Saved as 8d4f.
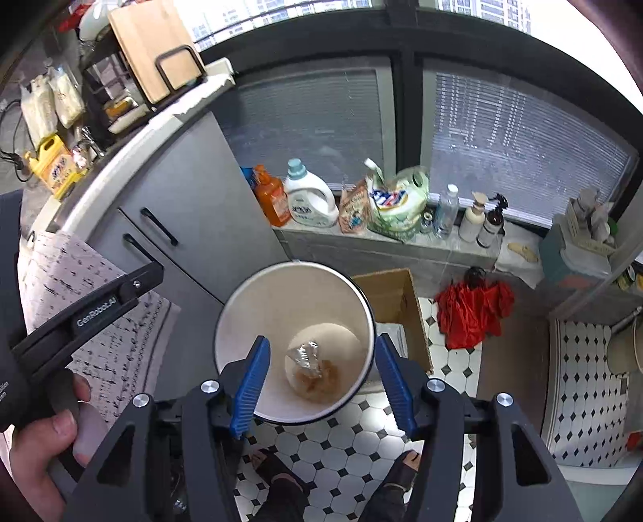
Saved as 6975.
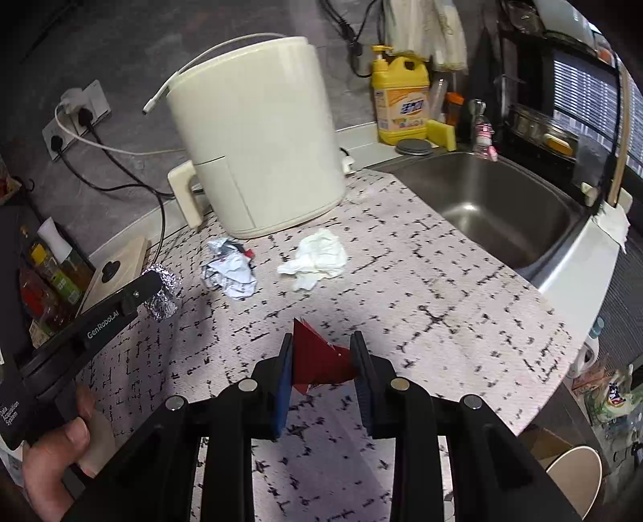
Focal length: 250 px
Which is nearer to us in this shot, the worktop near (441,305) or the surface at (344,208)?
the worktop near (441,305)
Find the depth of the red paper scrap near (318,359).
0.105 m
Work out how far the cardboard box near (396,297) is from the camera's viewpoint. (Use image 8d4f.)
0.742 m
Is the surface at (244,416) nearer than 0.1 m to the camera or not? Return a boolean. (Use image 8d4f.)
true
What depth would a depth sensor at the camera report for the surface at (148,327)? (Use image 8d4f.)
0.403 m
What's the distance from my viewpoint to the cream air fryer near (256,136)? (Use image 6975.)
0.237 m
